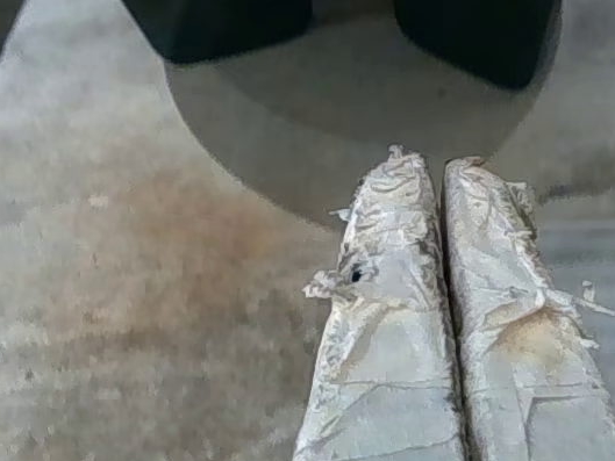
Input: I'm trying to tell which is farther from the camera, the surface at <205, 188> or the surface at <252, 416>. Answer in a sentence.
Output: The more distant is the surface at <205, 188>.
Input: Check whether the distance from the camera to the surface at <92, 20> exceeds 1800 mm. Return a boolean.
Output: False
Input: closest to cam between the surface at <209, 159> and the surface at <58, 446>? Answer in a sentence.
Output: The surface at <58, 446> is nearer.
